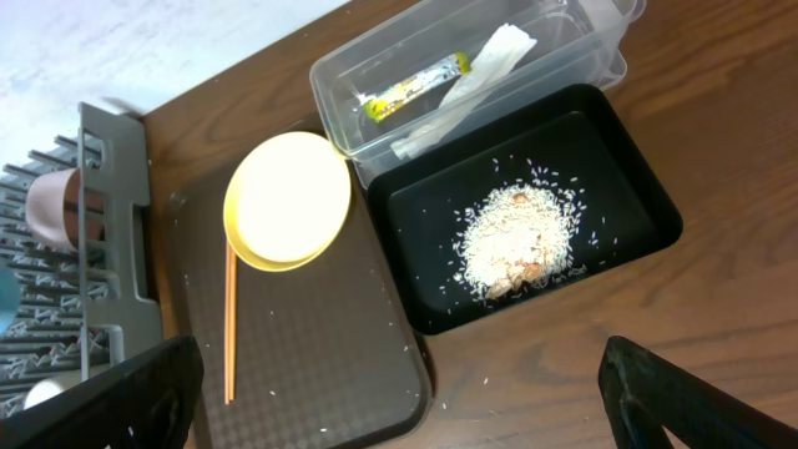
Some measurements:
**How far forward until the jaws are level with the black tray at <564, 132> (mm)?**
376 mm more.

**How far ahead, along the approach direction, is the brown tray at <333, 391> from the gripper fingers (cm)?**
26.2 cm along the approach axis.

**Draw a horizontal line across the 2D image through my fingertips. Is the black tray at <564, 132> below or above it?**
The black tray at <564, 132> appears above the fingertips in the 2D image.

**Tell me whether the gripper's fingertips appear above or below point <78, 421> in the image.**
In the image, the gripper's fingertips are above point <78, 421>.

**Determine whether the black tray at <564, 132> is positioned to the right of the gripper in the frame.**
yes

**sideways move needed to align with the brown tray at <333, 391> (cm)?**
About 7.1 cm to the left.

